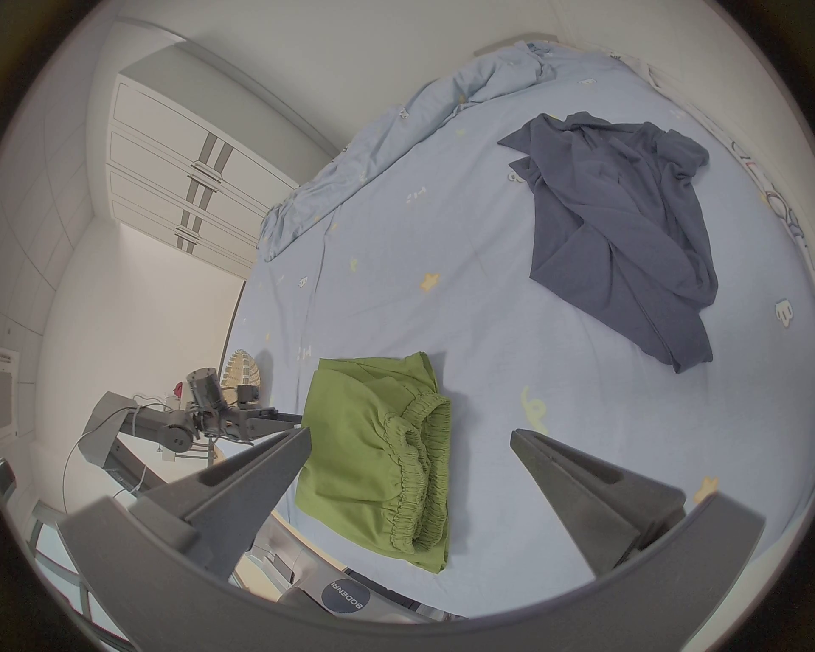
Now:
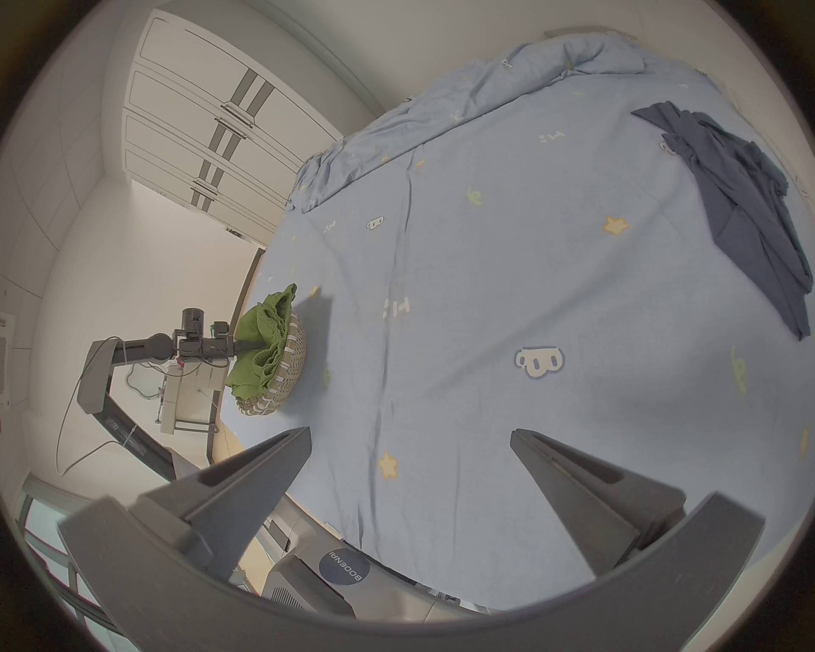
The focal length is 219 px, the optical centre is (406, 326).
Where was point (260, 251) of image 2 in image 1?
[243, 284]
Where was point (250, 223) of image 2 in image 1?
[231, 262]
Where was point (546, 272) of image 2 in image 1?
[375, 328]
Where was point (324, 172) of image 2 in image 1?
[279, 225]
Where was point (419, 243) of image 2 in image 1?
[320, 303]
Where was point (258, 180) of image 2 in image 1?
[233, 226]
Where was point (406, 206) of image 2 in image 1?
[319, 269]
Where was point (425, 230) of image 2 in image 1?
[324, 292]
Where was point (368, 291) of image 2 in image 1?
[293, 340]
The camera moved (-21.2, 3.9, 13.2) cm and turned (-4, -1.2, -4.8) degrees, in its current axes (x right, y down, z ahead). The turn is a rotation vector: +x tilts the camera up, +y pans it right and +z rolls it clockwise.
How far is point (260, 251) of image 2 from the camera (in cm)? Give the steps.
Same point in image 1: (243, 284)
Lens distortion: too large to triangulate
Depth: about 286.4 cm
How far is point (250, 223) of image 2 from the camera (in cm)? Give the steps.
Same point in image 1: (231, 262)
Lens distortion: too large to triangulate
Depth: about 164.3 cm
